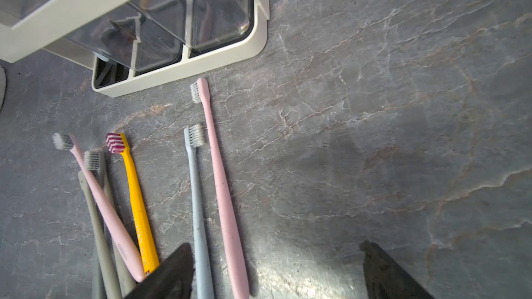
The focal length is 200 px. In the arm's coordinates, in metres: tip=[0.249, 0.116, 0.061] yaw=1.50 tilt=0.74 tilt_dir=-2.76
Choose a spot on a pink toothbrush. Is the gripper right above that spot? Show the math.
Pink toothbrush: pixel (200, 88)
Where the gripper would land: (304, 233)
Offset right in the picture ≈ -0.097 m
Offset up in the picture ≈ 0.115 m
Picture right, in the arm's axes = (cos(yaw), sin(yaw)) = (cos(1.50), sin(1.50)) = (0.071, 0.997)
Picture up, in the arm's axes = (-sin(yaw), cos(yaw)) = (-0.997, 0.071)
Move = offset right × picture right + offset up × picture up = -0.097 × (0.071, 0.997) + 0.115 × (-0.997, 0.071) = (-0.122, -0.089) m
Target = tip + move = (0.249, 0.116) + (-0.122, -0.089) = (0.127, 0.027) m
Length of the move = √((-0.122)² + (-0.089)²) = 0.151 m
Lined up (within 0.02 m)? 0.151 ≥ 0.02, so no
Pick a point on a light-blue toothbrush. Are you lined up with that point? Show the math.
Light-blue toothbrush: pixel (194, 134)
Where the gripper would land: (304, 233)
Offset right in the picture ≈ -0.101 m
Offset up in the picture ≈ 0.074 m
Picture right, in the arm's axes = (cos(yaw), sin(yaw)) = (cos(1.50), sin(1.50)) = (0.071, 0.997)
Picture up, in the arm's axes = (-sin(yaw), cos(yaw)) = (-0.997, 0.071)
Move = offset right × picture right + offset up × picture up = -0.101 × (0.071, 0.997) + 0.074 × (-0.997, 0.071) = (-0.081, -0.095) m
Target = tip + move = (0.249, 0.116) + (-0.081, -0.095) = (0.168, 0.021) m
Length of the move = √((-0.081)² + (-0.095)²) = 0.125 m
Lined up (within 0.02 m)? 0.125 ≥ 0.02, so no
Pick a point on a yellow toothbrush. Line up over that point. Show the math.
Yellow toothbrush: pixel (116, 140)
Where the gripper would land: (304, 233)
Offset right in the picture ≈ -0.206 m
Offset up in the picture ≈ 0.075 m
Picture right, in the arm's axes = (cos(yaw), sin(yaw)) = (cos(1.50), sin(1.50)) = (0.071, 0.997)
Picture up, in the arm's axes = (-sin(yaw), cos(yaw)) = (-0.997, 0.071)
Move = offset right × picture right + offset up × picture up = -0.206 × (0.071, 0.997) + 0.075 × (-0.997, 0.071) = (-0.089, -0.200) m
Target = tip + move = (0.249, 0.116) + (-0.089, -0.200) = (0.160, -0.084) m
Length of the move = √((-0.089)² + (-0.200)²) = 0.219 m
Lined up already (within 0.02 m)? 0.219 ≥ 0.02, so no
